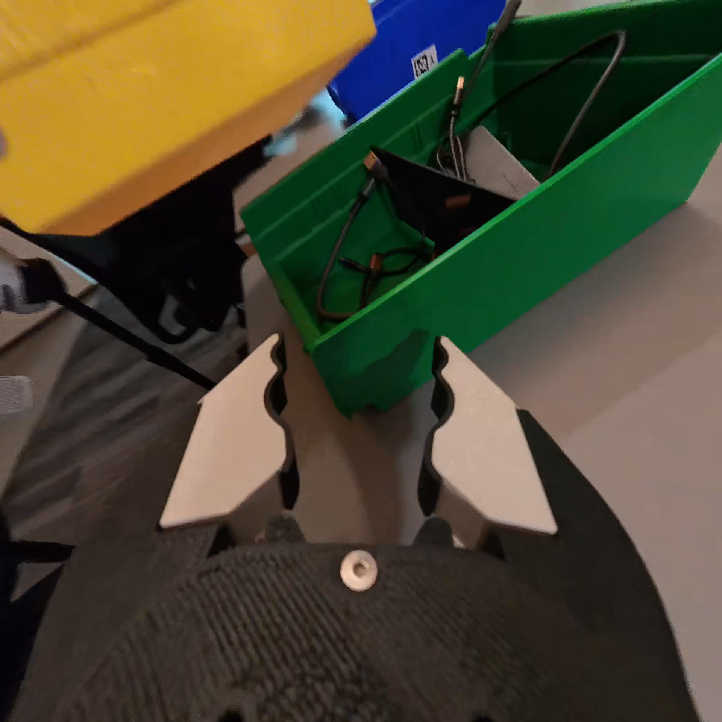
Could you estimate how far pixel (22, 511) is from the camera? A rough figure will do.

~161cm

How far does pixel (320, 100) lie from the point of view of this shot? A rough figure will do.

~75cm

How far into the scene is pixel (505, 202), counting from the camera? A rough figure will do.

~18cm

